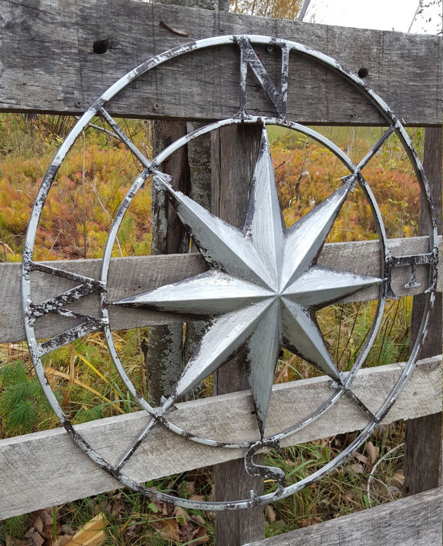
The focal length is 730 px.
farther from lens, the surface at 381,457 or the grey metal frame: the surface at 381,457
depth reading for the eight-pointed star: 0.944m
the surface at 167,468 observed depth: 0.995m
